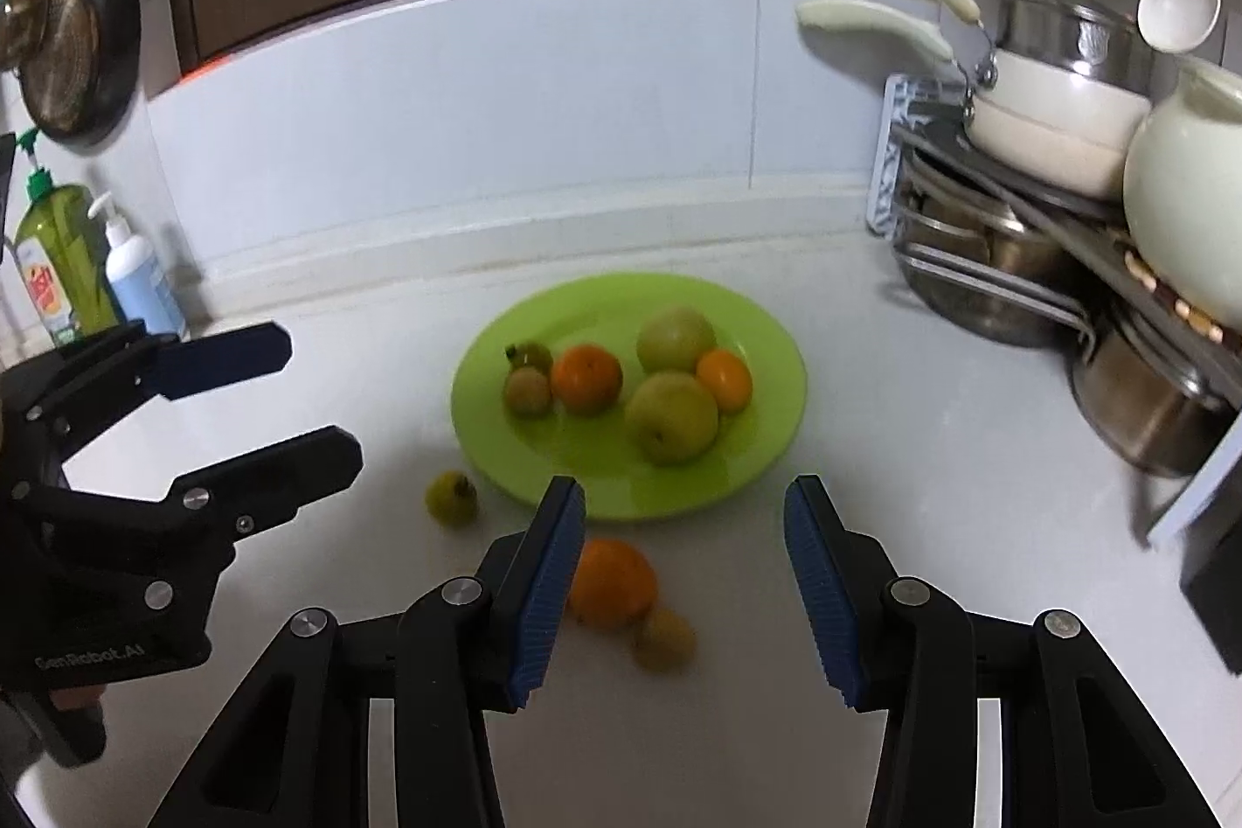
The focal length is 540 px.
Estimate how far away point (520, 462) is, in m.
0.274
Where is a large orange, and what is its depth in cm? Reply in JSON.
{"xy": [615, 580], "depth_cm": 20.4}
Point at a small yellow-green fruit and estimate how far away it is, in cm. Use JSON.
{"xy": [450, 497], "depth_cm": 24.5}
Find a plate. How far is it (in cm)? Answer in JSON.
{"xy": [518, 454], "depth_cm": 28.0}
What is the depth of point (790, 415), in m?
0.297
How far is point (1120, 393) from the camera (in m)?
0.274
